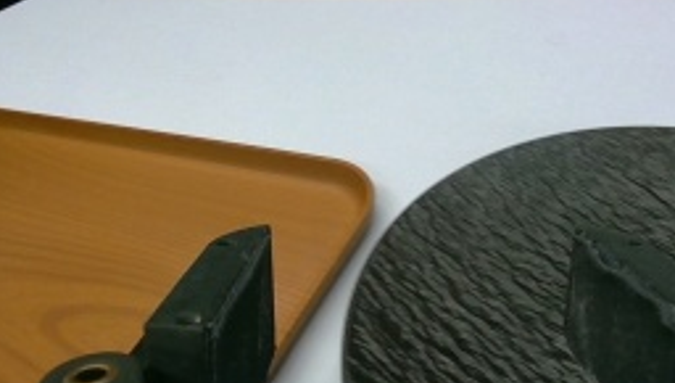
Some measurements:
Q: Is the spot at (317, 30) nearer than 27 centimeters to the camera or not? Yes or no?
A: No
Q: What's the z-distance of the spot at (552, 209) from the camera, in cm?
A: 22.8 centimeters
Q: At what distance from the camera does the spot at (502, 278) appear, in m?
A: 0.207 meters
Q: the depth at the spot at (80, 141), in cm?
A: 38.0 centimeters
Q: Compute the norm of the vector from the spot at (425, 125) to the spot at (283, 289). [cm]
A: 13.3 centimeters
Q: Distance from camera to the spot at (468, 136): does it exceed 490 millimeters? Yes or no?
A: No
